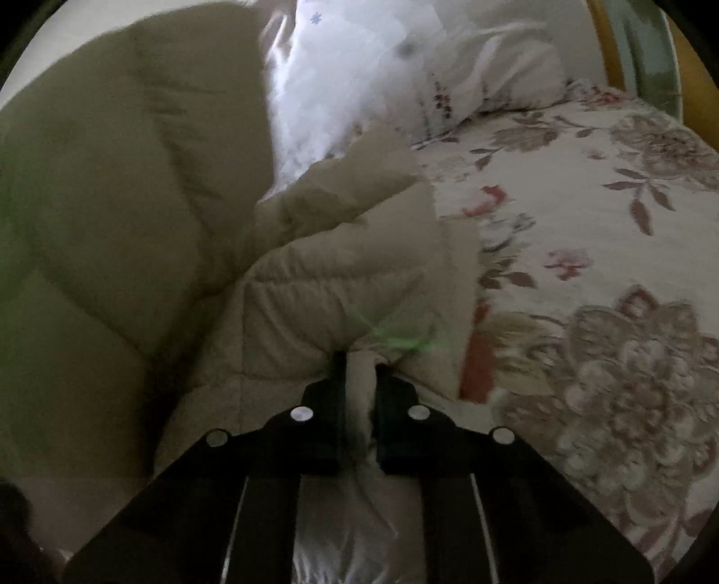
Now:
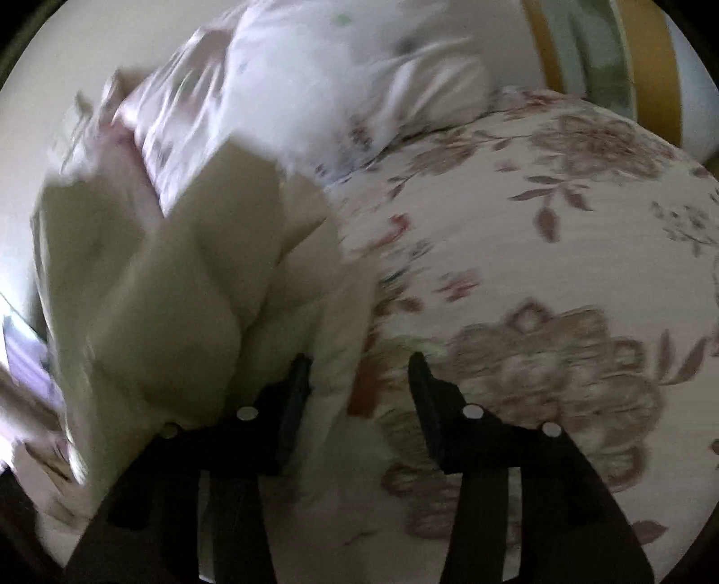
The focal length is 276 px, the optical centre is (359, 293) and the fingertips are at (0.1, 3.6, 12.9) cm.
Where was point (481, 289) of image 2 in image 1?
[589, 271]
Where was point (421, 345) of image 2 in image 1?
[538, 323]
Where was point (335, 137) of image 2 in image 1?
[418, 99]
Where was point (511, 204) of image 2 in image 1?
[604, 192]
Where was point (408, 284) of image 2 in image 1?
[514, 257]
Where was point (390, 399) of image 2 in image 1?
[507, 381]
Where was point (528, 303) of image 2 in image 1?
[637, 290]
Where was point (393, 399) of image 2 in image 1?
[511, 381]
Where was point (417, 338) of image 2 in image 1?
[532, 315]
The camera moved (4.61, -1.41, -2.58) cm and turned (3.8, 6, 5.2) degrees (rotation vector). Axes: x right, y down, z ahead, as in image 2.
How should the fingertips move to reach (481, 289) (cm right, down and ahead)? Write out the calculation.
Same point in image 1: (589, 271)
Lens distortion: too large to triangulate
Depth ≈ 15.7 cm
Right of the camera ≈ 7.4 cm
Down from the camera ≈ -0.2 cm
From the fingertips = (right, down, depth) - fingertips = (7.4, -0.2, 15.7) - (0.1, 3.6, 12.9) = (7.3, -3.8, 2.8) cm
Between the fingers? no
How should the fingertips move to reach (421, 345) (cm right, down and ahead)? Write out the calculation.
Same point in image 1: (538, 323)
Lens distortion: too large to triangulate
Depth ≈ 15.6 cm
Right of the camera = (x - centre x) · depth / focal length = (421 - 359) · 15.6 / 276 = 3.5 cm
Down from the camera = (y - centre y) · depth / focal length = (345 - 293) · 15.6 / 276 = 2.9 cm
From the fingertips = (right, down, depth) - fingertips = (3.5, 2.9, 15.6) - (0.1, 3.6, 12.9) = (3.4, -0.7, 2.7) cm
Between the fingers? no
